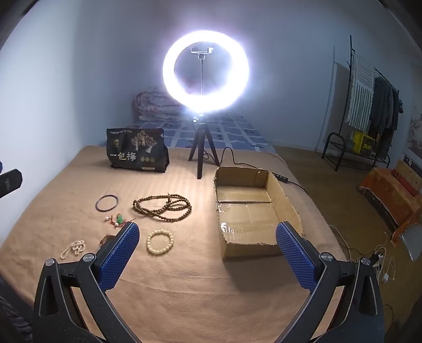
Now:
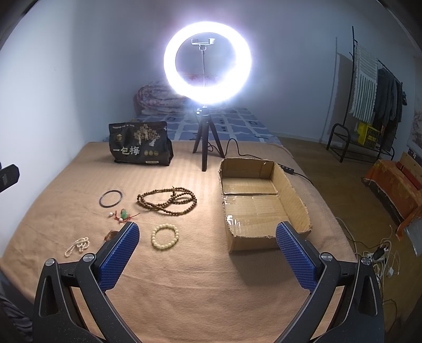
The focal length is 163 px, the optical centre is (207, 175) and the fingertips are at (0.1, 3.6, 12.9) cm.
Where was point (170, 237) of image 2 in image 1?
[165, 243]
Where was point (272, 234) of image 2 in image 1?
[265, 241]
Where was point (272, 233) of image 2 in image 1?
[266, 239]
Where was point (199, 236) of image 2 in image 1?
[193, 242]
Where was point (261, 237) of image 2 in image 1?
[254, 244]
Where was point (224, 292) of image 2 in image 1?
[218, 297]
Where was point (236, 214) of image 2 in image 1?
[230, 221]
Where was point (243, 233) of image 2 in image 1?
[236, 240]
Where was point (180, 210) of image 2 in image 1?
[175, 216]
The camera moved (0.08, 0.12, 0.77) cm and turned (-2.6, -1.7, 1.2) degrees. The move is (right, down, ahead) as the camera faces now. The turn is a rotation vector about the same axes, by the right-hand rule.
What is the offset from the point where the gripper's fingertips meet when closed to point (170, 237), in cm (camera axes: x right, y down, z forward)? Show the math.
In image 1: (165, 243)
Lens distortion: small
With the camera's turn undone = (165, 243) rotated by (2.6, 1.7, -1.2) degrees = (172, 235)
Shift in x = 172 − 170 = 2 px, too small to triangulate
Estimated depth ≈ 30.5 cm
Right of the camera ≈ -7.5 cm
Down from the camera ≈ 12.6 cm
Offset = (right, down, depth) − fingertips = (-7.5, 12.6, 30.5) − (0.1, 3.6, 12.9) = (-7.6, 9.0, 17.6) cm
Between the fingers? no
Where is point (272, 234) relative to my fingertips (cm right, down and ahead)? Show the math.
In image 1: (265, 241)
Lens distortion: too large to triangulate
Estimated depth ≈ 30.4 cm
Right of the camera ≈ 13.5 cm
Down from the camera ≈ 12.3 cm
Offset = (right, down, depth) − fingertips = (13.5, 12.3, 30.4) − (0.1, 3.6, 12.9) = (13.4, 8.7, 17.5) cm
Between the fingers? no
